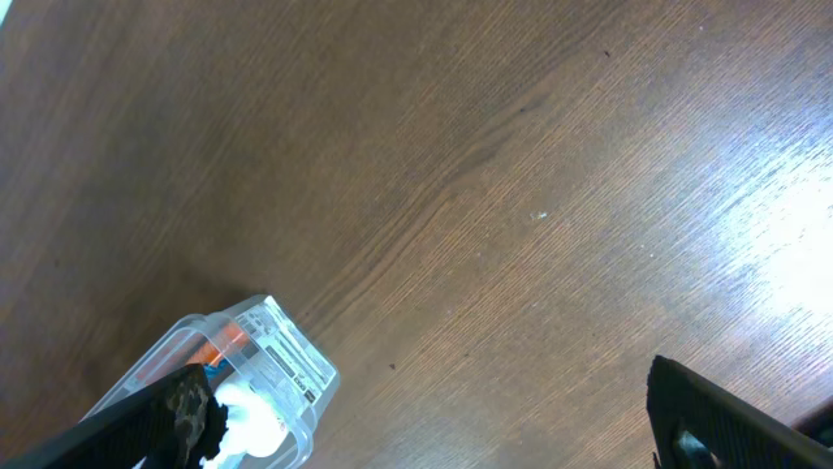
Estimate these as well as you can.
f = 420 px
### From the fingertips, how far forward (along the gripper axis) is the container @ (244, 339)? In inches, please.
About 7.3 in along the axis.

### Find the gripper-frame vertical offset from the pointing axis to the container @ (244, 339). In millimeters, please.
Move 136 mm down.

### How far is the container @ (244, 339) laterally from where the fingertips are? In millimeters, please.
About 130 mm to the left, I think.

